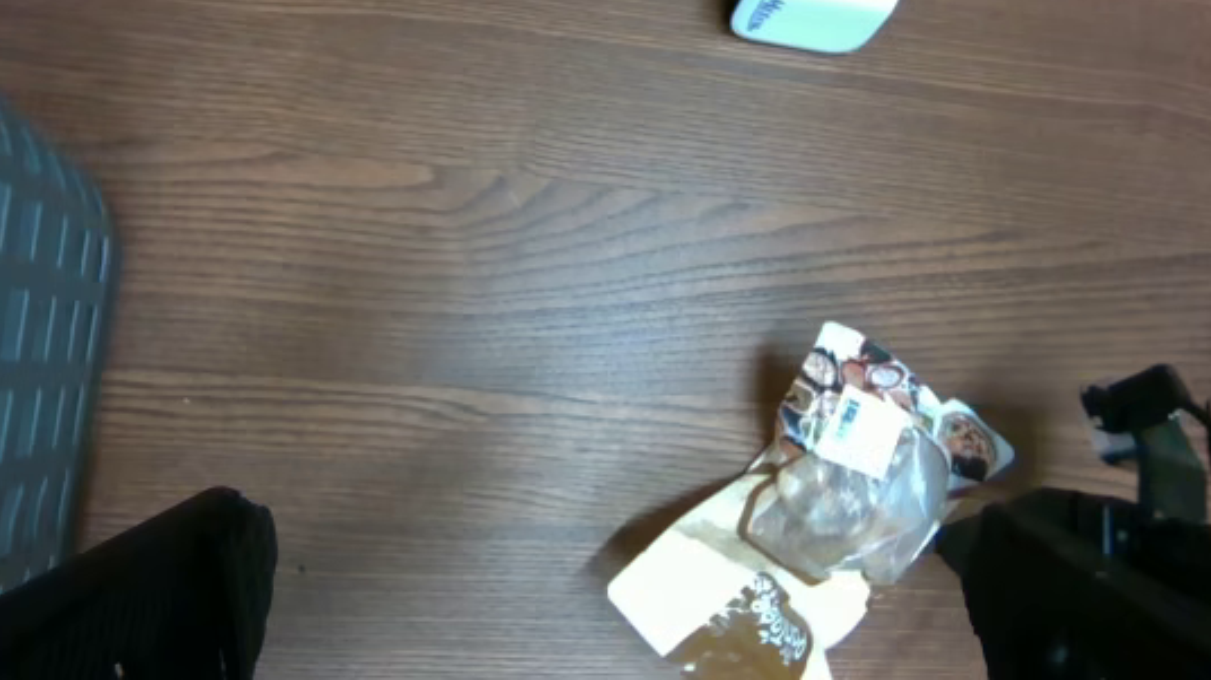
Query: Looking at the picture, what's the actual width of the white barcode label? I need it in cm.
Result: 3.6
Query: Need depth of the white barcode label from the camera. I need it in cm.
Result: 38.7
